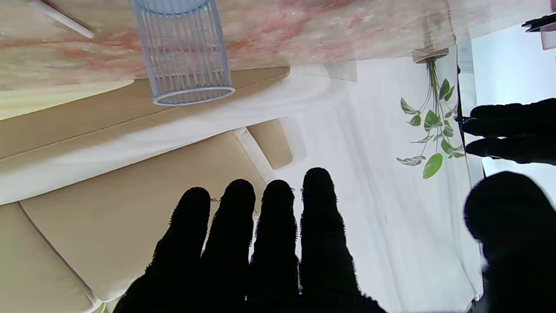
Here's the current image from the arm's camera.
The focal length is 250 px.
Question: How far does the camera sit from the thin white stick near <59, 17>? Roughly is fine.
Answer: 23 cm

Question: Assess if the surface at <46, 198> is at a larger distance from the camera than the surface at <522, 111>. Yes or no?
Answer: yes

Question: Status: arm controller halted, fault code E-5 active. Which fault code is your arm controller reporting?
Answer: My arm controller is reporting fault code E-5.

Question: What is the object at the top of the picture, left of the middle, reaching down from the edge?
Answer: A pale blue wire basket

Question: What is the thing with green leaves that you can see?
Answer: A leafy plant sprig

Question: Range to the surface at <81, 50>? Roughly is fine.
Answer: 31 cm

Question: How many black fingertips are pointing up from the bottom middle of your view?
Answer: There are four black fingertips pointing up there.

